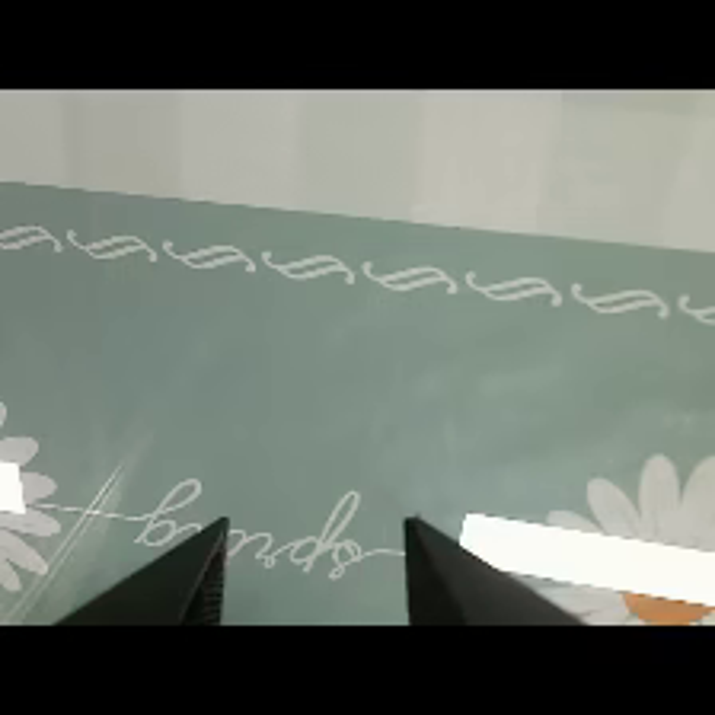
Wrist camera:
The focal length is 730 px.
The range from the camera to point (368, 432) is 27.7cm.
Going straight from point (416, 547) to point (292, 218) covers 12.2cm.
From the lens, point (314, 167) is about 23.7cm away.
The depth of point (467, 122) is 22.4cm.
